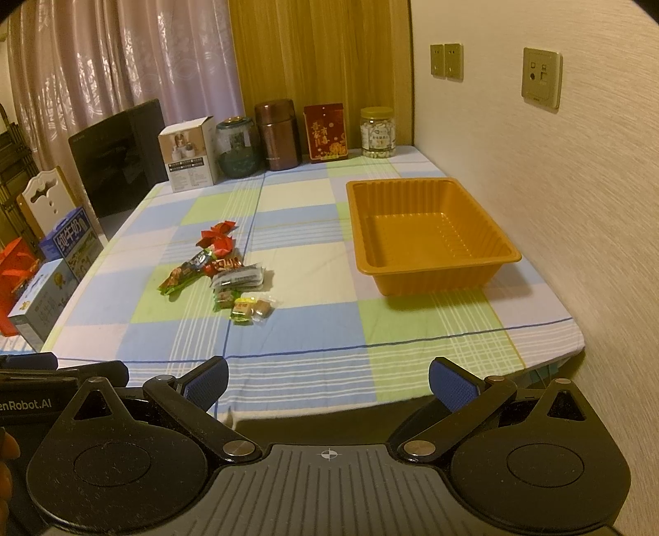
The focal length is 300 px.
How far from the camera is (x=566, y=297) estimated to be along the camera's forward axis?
346 millimetres

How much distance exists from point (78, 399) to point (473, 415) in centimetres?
10.7

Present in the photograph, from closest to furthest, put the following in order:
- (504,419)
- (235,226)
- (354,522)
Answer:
(354,522) < (504,419) < (235,226)

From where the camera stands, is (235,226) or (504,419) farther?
(235,226)

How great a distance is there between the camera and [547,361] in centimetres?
29.4

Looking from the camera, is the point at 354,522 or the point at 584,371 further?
the point at 584,371

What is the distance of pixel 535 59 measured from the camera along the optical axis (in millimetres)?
274

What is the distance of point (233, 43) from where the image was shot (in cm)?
63.9

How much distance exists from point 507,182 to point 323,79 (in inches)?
23.51

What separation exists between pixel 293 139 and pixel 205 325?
59.5cm

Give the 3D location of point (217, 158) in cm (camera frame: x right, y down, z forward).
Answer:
(-31.1, -36.0, 78.6)

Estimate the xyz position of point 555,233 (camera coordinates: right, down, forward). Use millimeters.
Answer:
(332, -75, 357)

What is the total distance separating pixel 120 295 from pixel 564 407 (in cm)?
59.1

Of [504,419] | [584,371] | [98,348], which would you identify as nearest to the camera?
[504,419]

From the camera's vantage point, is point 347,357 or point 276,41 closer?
point 347,357

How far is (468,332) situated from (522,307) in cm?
10.0

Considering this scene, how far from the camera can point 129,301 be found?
44.9cm

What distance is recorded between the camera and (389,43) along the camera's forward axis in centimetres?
67.4

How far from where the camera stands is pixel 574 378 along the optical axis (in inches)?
12.71

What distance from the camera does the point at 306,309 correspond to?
40.3cm

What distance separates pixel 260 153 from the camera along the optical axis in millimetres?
813

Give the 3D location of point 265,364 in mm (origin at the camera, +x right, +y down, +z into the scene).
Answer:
(-71, 90, 341)

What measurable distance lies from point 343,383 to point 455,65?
26.05 inches
